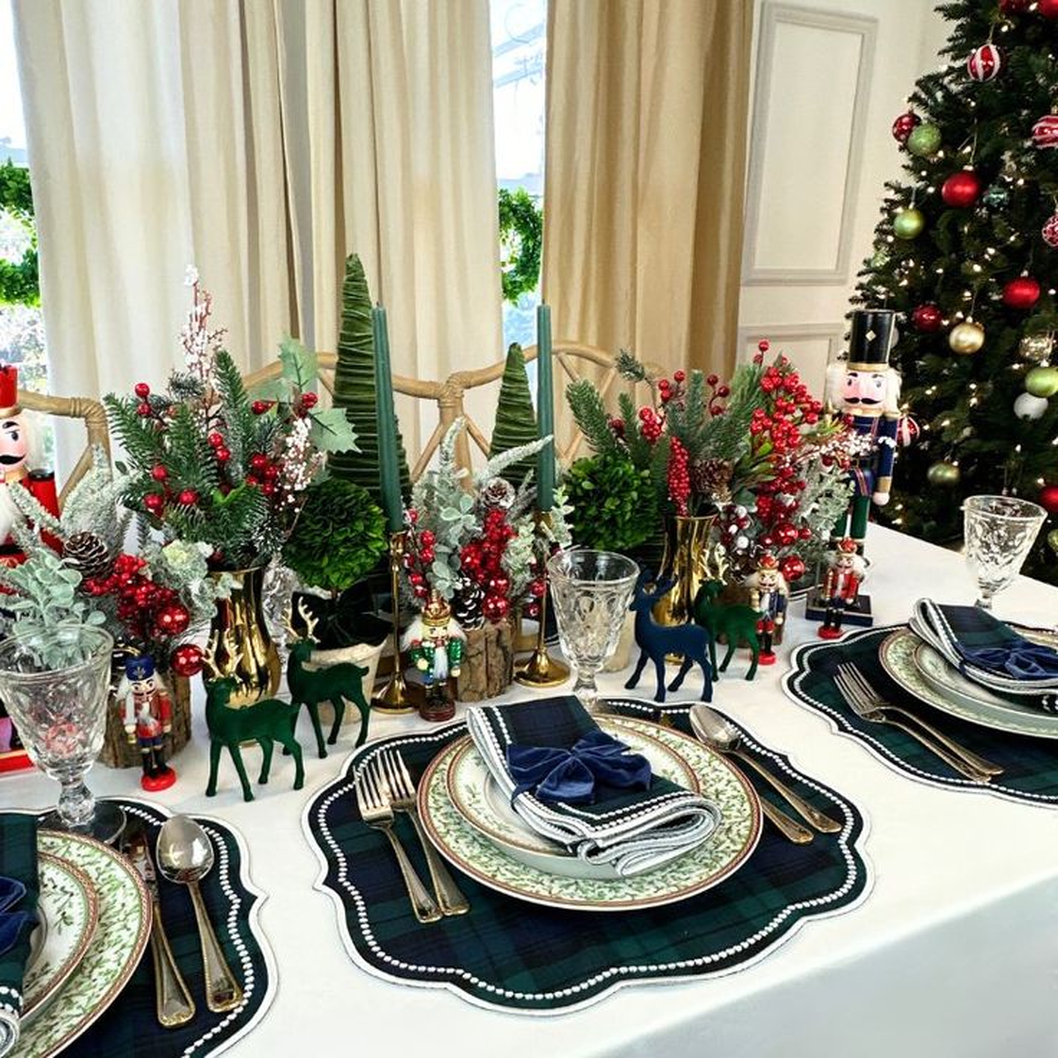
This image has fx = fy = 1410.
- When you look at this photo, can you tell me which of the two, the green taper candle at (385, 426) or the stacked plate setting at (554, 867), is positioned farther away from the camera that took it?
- the green taper candle
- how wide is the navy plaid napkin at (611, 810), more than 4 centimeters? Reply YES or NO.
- YES
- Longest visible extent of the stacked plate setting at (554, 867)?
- approximately 27 centimeters
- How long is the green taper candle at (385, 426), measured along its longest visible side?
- approximately 22 centimeters
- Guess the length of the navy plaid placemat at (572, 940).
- approximately 41 centimeters
